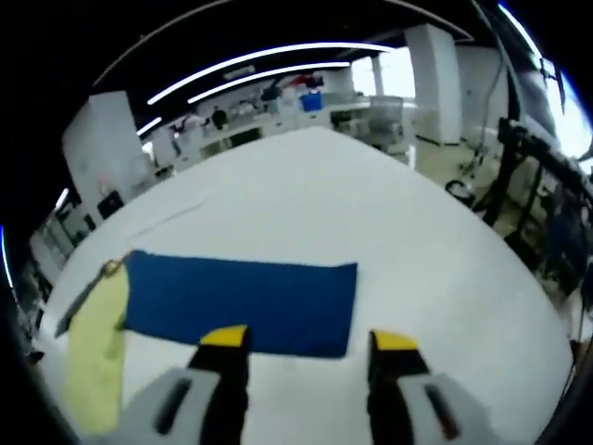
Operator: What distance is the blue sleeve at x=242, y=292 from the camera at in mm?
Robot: 185 mm
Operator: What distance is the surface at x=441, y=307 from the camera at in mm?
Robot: 118 mm
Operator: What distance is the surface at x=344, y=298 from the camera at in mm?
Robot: 155 mm
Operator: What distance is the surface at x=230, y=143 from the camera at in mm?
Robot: 2751 mm
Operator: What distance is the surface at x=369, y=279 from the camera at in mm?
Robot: 162 mm
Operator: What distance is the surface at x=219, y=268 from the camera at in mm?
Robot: 222 mm
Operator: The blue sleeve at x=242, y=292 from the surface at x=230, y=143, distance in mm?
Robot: 3261 mm
